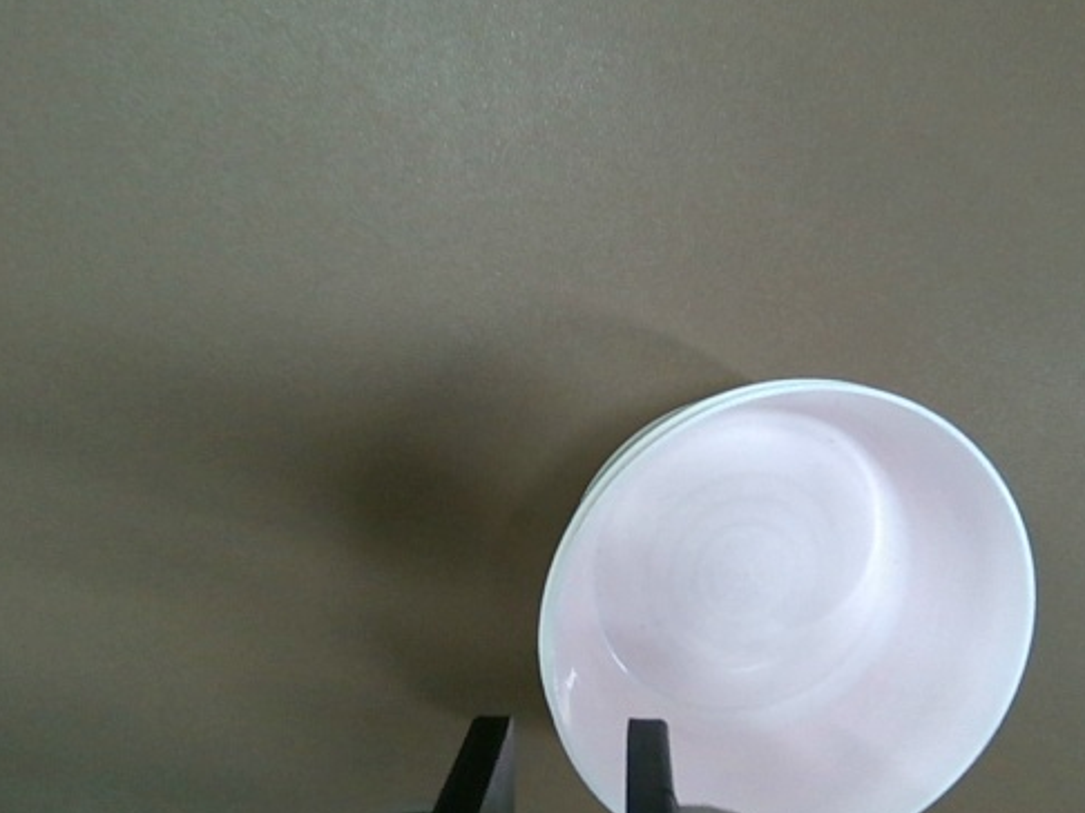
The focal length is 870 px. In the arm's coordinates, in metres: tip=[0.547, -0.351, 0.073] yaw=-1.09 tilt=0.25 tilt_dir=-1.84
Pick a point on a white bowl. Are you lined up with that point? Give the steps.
White bowl: pixel (615, 481)
Where the gripper would land: (549, 677)
Error right in the image ≈ 0.020 m
Error up in the image ≈ 0.038 m
Image right, in the arm's axes = (cos(yaw), sin(yaw)) = (cos(-1.09), sin(-1.09)) = (0.462, -0.887)
Image up, in the arm's axes = (-sin(yaw), cos(yaw)) = (0.887, 0.462)
Move = error right × image right + error up × image up = 0.020 × (0.462, -0.887) + 0.038 × (0.887, 0.462) = (0.043, 0.000) m
Goal = tip + move = (0.547, -0.351) + (0.043, 0.000) = (0.590, -0.351) m
Length of the move = √(0.043² + 0.000²) = 0.043 m
Lined up (within 0.02 m)? 0.043 ≥ 0.02, so no
